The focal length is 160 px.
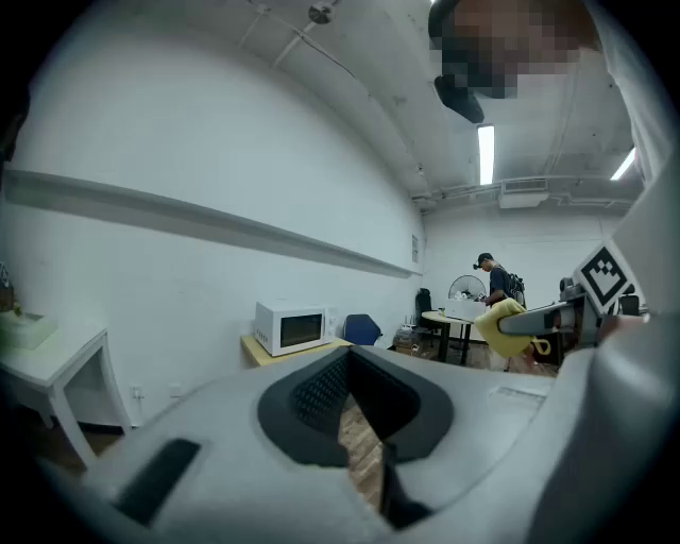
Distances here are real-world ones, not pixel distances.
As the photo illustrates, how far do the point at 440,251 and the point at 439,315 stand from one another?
74.74 inches

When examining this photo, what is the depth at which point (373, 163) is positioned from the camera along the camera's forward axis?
2.050 meters

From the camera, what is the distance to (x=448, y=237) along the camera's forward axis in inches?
134.17

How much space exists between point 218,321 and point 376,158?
8.984 ft

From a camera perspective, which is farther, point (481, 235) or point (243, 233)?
point (481, 235)

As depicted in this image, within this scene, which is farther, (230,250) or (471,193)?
(471,193)

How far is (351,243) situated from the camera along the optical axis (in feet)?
5.345

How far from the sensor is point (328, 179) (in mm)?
1400

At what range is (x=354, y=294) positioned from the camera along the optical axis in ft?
6.217

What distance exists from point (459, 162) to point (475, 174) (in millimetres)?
526

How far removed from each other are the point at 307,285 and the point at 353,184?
121.2 centimetres

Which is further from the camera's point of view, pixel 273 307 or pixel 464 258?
pixel 464 258

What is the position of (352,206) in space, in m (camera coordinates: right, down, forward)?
(0.104, -0.685, 1.651)

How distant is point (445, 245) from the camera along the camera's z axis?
3.441 m

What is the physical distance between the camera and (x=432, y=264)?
11.859 feet

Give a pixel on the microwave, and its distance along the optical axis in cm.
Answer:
(289, 326), 81.1 cm

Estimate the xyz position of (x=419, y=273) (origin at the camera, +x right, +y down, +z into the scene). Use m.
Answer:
(1.764, 0.075, 3.490)

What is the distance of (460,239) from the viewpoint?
3206 mm
